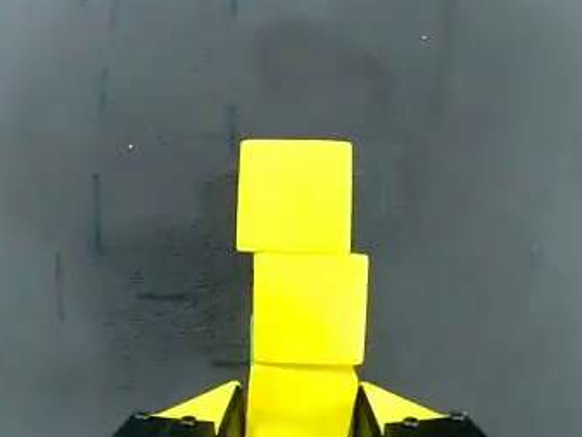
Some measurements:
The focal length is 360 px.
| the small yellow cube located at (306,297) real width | 3.0 cm |
